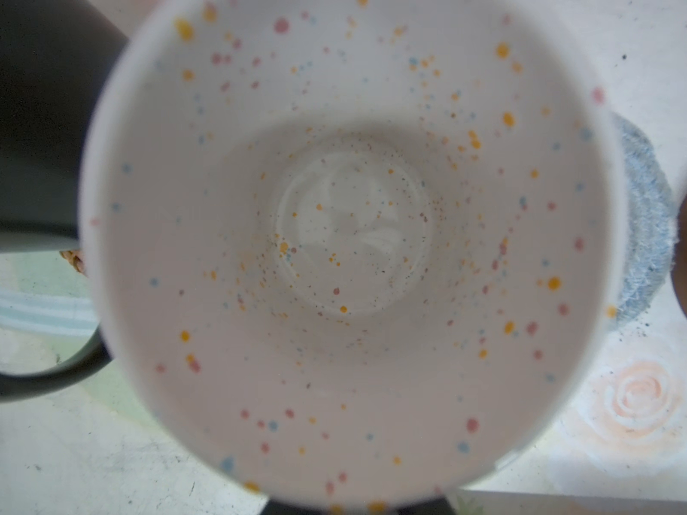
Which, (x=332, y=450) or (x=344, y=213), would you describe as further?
(x=344, y=213)

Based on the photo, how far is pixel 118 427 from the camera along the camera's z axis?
0.522 ft

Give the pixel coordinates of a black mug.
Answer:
(18,133)

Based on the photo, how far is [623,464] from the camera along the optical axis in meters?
0.15

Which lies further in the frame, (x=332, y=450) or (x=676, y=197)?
(x=676, y=197)

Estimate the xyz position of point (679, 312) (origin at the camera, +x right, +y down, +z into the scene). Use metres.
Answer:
(0.176, 0.027, 0.144)

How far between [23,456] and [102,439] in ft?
0.14

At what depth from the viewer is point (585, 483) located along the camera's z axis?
5.94 inches

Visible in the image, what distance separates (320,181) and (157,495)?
174 mm

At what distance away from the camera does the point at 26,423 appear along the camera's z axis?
161 mm

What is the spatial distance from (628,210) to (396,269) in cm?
12.2

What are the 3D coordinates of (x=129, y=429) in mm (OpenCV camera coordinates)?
(-111, 83, 159)

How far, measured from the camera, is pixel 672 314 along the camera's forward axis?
144 mm

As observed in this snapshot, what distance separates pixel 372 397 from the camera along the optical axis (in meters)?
0.08

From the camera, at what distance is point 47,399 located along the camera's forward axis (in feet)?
0.53

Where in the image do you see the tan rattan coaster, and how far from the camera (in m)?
(73,261), 0.151 m

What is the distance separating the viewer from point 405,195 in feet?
0.42

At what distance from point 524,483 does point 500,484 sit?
0.01 metres

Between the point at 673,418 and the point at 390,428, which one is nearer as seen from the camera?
the point at 390,428
